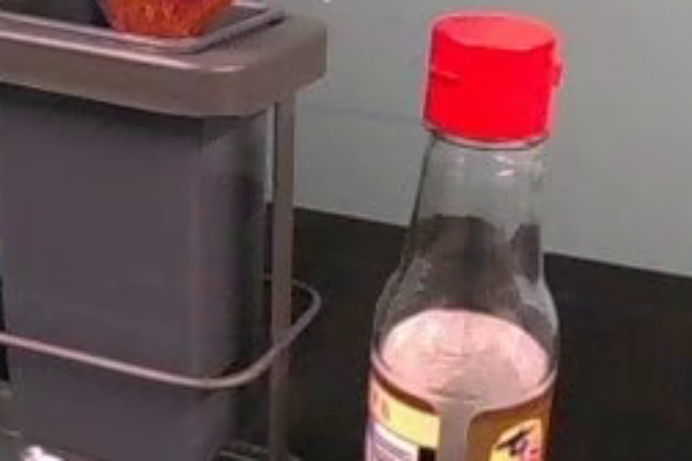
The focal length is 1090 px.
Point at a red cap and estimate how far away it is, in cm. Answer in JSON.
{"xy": [492, 61], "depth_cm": 22.3}
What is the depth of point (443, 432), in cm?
25.6
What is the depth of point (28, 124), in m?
0.261
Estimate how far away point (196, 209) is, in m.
0.255
